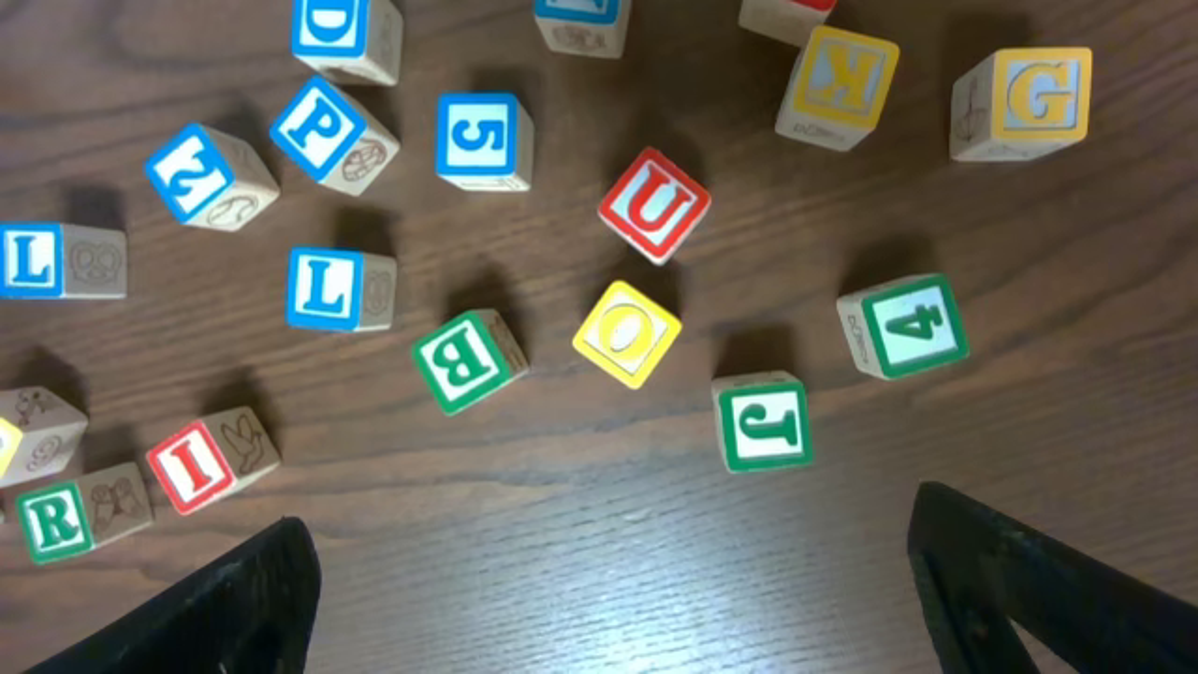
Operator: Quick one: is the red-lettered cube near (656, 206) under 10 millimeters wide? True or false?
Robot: False
